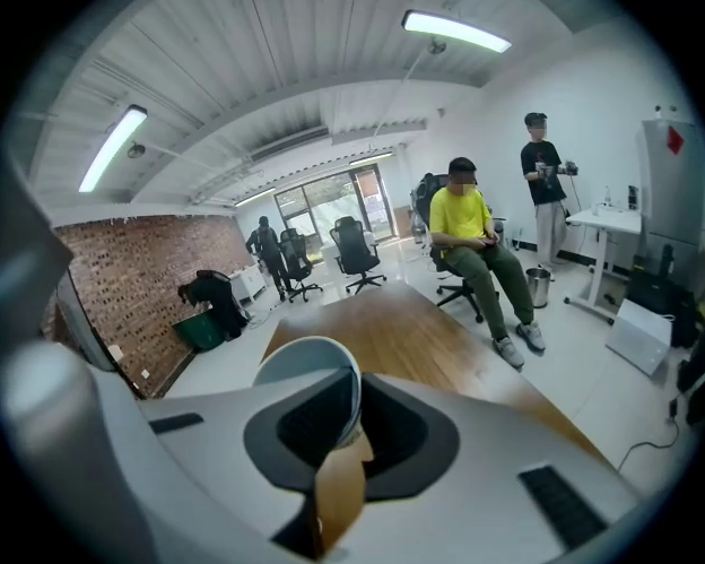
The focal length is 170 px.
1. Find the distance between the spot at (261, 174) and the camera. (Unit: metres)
That's 3.010 metres.
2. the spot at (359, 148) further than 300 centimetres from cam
yes
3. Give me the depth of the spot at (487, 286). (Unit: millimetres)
993 millimetres, roughly.
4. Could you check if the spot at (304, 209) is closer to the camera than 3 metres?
no
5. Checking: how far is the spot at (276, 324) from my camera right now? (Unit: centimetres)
That's 242.7 centimetres.
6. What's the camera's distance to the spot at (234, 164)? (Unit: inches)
Estimated at 100.6 inches.
